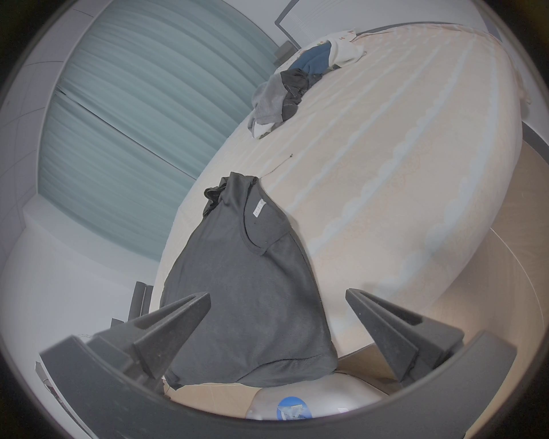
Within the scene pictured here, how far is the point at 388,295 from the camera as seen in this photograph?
0.295 feet

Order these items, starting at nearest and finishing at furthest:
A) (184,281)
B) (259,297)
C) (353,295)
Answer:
(353,295)
(259,297)
(184,281)

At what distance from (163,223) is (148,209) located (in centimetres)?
29.2

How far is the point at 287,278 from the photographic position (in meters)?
0.157

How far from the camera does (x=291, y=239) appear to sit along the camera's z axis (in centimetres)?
17.8

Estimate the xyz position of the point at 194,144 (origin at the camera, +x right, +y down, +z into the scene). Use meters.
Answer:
(-0.840, -0.782, 1.334)

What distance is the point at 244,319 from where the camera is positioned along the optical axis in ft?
0.560

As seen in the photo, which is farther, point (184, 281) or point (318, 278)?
point (184, 281)

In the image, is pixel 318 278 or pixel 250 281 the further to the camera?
pixel 250 281

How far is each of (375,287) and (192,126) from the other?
1.747 metres

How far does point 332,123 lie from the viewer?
0.753ft

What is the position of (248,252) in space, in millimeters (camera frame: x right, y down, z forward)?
(-40, 51, 225)

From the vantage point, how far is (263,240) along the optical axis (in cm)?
21.3

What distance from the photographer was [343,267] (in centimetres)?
12.4

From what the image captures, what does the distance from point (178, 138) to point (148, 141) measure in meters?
0.333

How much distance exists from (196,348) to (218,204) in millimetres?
366

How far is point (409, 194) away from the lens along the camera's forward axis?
0.104 meters

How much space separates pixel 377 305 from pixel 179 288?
19.06 inches

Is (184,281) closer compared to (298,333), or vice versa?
(298,333)

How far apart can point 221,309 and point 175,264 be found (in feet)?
1.371

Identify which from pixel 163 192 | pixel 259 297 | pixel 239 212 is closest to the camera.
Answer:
pixel 259 297

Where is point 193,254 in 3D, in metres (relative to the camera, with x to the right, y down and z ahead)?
(-0.232, 0.101, 0.389)

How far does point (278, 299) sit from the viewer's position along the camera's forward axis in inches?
5.98
